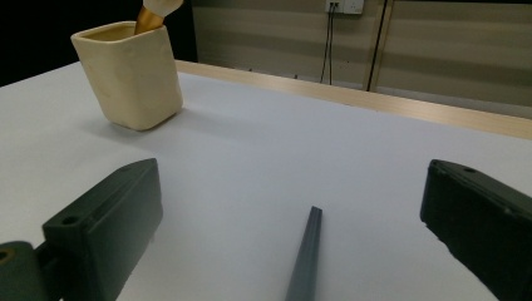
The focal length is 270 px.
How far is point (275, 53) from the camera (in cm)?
151.3
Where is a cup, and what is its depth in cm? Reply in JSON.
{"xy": [128, 63], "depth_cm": 28.1}
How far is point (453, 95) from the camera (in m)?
1.27
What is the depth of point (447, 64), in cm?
121.0
